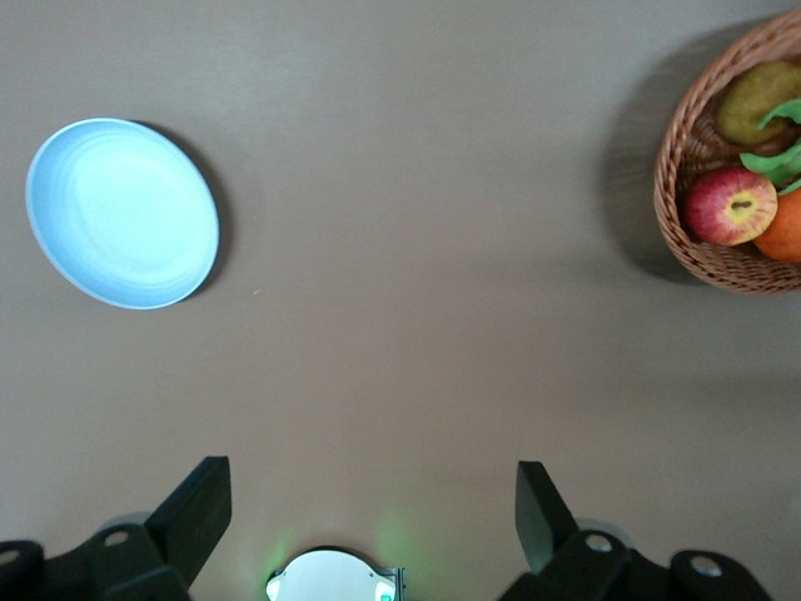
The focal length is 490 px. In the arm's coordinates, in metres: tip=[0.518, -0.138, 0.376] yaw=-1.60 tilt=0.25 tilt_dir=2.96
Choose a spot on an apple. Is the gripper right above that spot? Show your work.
Apple: at (730, 205)
Going straight down, the gripper lands at: (407, 248)
Offset right in the image ≈ 0.283 m
Offset up in the image ≈ 0.052 m
Image right, in the arm's axes = (cos(yaw), sin(yaw)) = (cos(-1.60), sin(-1.60)) = (-0.029, -1.000)
Image up, in the arm's axes = (-sin(yaw), cos(yaw)) = (1.000, -0.029)
Move = offset right × image right + offset up × image up = 0.283 × (-0.029, -1.000) + 0.052 × (1.000, -0.029) = (0.044, -0.285) m
Goal = tip + move = (0.518, -0.138) + (0.044, -0.285) = (0.562, -0.423) m
Distance to move = √(0.044² + (-0.285)²) = 0.288 m
Lined up (within 0.02 m)? 0.288 ≥ 0.02, so no
